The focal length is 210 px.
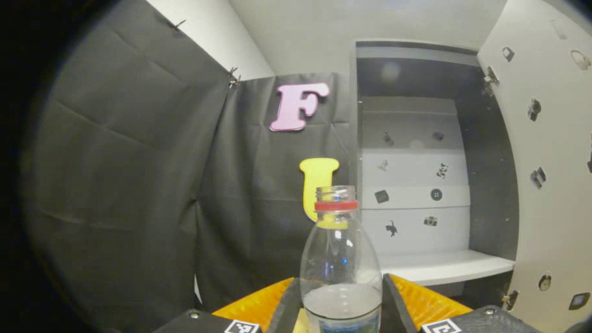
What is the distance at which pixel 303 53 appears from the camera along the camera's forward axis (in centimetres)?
243.4

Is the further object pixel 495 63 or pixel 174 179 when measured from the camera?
pixel 174 179

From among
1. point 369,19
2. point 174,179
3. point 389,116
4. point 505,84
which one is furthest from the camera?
point 369,19

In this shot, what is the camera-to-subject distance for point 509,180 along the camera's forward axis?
287 millimetres

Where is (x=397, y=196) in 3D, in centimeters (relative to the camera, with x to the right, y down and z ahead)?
(31.8, 11.0, 60.0)

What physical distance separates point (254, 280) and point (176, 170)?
671 mm

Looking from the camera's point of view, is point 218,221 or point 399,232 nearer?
point 399,232

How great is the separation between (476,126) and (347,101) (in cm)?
67.8

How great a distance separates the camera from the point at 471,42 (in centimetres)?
132.7

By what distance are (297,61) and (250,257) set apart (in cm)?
276.0

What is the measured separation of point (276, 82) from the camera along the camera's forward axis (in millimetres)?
1207

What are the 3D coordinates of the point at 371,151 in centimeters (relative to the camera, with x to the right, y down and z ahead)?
(25.6, -5.9, 67.7)

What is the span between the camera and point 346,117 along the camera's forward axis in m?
0.975

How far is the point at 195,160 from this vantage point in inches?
38.42

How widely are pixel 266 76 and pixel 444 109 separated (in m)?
2.525

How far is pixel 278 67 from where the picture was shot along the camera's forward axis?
2805 millimetres

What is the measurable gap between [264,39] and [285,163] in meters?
2.277

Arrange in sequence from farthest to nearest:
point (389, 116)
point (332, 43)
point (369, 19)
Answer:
point (332, 43) → point (369, 19) → point (389, 116)

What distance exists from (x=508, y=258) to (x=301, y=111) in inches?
43.18

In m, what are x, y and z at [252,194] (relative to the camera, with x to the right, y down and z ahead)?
(-0.201, 0.139, 0.924)

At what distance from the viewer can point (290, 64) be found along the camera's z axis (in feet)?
8.849

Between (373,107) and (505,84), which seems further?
(373,107)

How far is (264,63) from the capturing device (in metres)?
2.567
